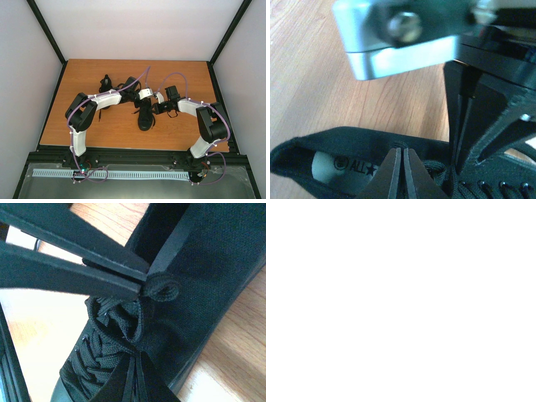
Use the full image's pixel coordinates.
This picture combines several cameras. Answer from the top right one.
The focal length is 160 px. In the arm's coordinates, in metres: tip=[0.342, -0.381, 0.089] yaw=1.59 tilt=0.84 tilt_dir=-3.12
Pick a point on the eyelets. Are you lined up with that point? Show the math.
Eyelets: pixel (482, 184)
Where the gripper would land if it went straight down: (402, 158)
Error right in the picture ≈ 0.061 m
Error up in the picture ≈ -0.016 m
Picture right, in the arm's axes = (cos(yaw), sin(yaw)) = (cos(1.59), sin(1.59)) = (-0.019, 1.000)
Picture up, in the arm's axes = (-sin(yaw), cos(yaw)) = (-1.000, -0.019)
Move = error right · picture right + error up · picture up = 0.061 · (-0.019, 1.000) + (-0.016) · (-1.000, -0.019) = (0.015, 0.061) m
Target = tip + move = (0.342, -0.381) + (0.015, 0.061) = (0.357, -0.320) m
Length of the move = √(0.015² + 0.061²) = 0.063 m
Lined up (within 0.02 m)? 0.063 ≥ 0.02, so no
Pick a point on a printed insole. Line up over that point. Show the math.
Printed insole: pixel (347, 165)
Where the gripper would land if it went straight down: (402, 158)
Error right in the picture ≈ -0.051 m
Error up in the picture ≈ -0.002 m
Picture right, in the arm's axes = (cos(yaw), sin(yaw)) = (cos(1.59), sin(1.59)) = (-0.019, 1.000)
Picture up, in the arm's axes = (-sin(yaw), cos(yaw)) = (-1.000, -0.019)
Move = error right · picture right + error up · picture up = -0.051 · (-0.019, 1.000) + (-0.002) · (-1.000, -0.019) = (0.003, -0.051) m
Target = tip + move = (0.342, -0.381) + (0.003, -0.051) = (0.345, -0.432) m
Length of the move = √(0.003² + (-0.051)²) = 0.051 m
Lined up to begin with (within 0.02 m)? 0.051 ≥ 0.02, so no
